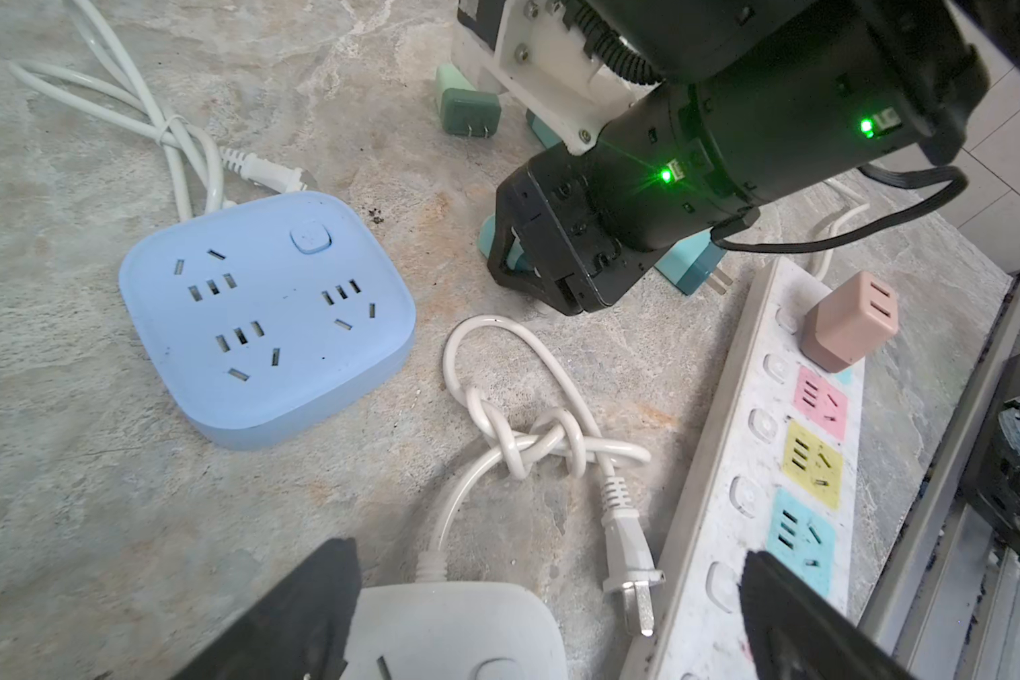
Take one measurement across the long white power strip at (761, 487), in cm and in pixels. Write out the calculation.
Real size ≈ 8.5 cm
Edges: (692, 465), (853, 518)
Size in pixels = √((853 − 692)² + (518 − 465)²) = 169 px
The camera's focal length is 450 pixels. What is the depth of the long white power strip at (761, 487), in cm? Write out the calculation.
Depth = focal length × real size / size in pixels = 450 × 8.5 / 169 = 22.6 cm
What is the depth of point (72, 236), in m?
0.213
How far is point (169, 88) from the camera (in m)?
0.276
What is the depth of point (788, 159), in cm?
14.0
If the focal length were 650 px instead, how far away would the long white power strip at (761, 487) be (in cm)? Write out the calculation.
Depth = focal length × real size / size in pixels = 650 × 8.5 / 169 = 32.7 cm
